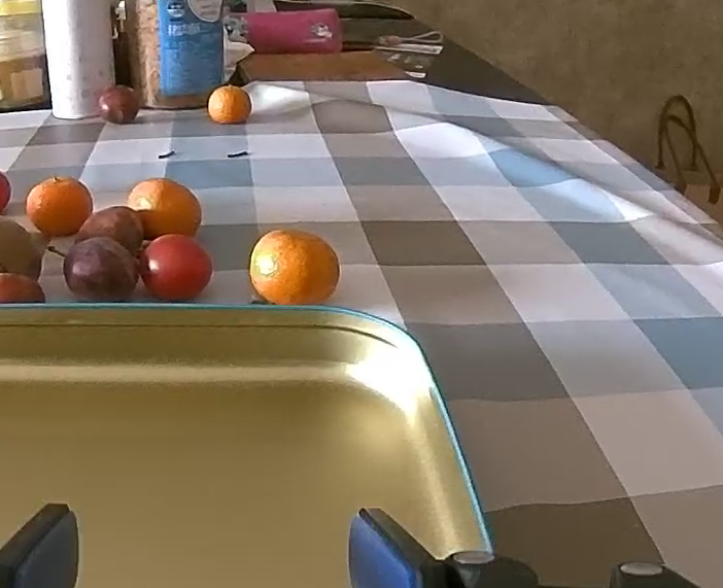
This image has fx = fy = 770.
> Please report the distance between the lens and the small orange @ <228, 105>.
about 26.4 in
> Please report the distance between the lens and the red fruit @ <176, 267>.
about 14.8 in
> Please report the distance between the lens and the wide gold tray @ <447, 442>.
about 10.1 in
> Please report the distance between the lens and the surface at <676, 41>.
about 77.8 in
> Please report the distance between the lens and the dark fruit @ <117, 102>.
about 26.0 in
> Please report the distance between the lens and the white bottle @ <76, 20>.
about 25.8 in
